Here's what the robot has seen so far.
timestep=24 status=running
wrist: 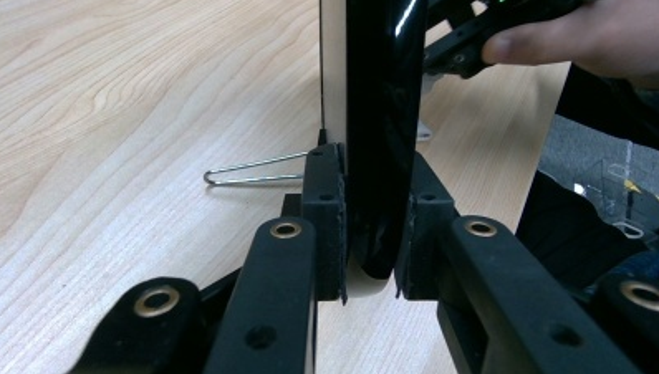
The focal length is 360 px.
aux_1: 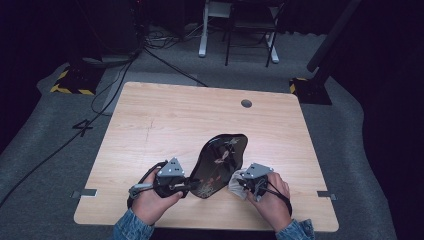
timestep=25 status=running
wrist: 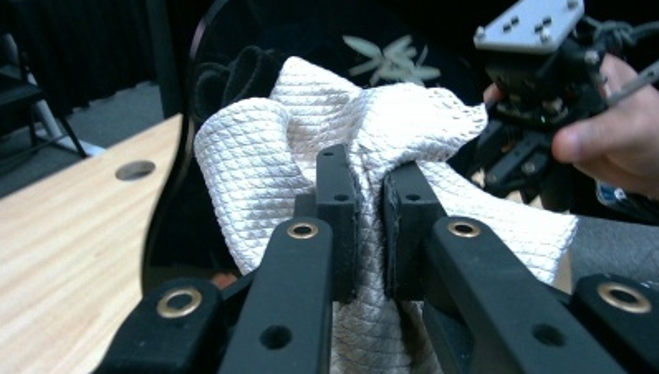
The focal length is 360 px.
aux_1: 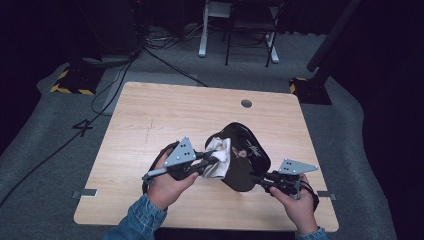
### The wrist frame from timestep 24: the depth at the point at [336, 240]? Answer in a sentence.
The point at [336, 240] lies at roughly 84 mm from the camera.

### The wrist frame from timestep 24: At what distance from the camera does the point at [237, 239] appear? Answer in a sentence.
The distance between the lens and the point at [237, 239] is 204 mm.

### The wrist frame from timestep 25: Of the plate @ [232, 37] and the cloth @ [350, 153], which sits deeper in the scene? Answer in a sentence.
Ranking the plate @ [232, 37] and the cloth @ [350, 153] by depth, the farther comes out as the plate.

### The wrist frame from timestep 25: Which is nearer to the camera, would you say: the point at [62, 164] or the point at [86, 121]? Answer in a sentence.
Depth-wise, of the point at [62, 164] and the point at [86, 121], the nearer is the point at [62, 164].

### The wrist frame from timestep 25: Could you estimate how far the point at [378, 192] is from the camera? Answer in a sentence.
From the look of it, the point at [378, 192] is 96 mm from the camera.

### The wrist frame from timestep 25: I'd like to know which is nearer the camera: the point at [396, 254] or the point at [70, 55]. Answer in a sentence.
Checking the point at [396, 254] against the point at [70, 55], the one with less depth is the point at [396, 254].

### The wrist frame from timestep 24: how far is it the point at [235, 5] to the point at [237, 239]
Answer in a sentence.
Measured point to point, the point at [235, 5] and the point at [237, 239] are 232 mm apart.

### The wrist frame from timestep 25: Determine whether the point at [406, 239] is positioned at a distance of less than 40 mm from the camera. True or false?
false

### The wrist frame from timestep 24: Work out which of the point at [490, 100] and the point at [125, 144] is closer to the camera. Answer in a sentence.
Between the point at [490, 100] and the point at [125, 144], the one more in the foreground is the point at [125, 144].

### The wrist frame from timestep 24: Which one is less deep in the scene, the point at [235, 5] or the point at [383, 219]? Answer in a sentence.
Of the point at [235, 5] and the point at [383, 219], the one in front from the camera's view is the point at [383, 219].

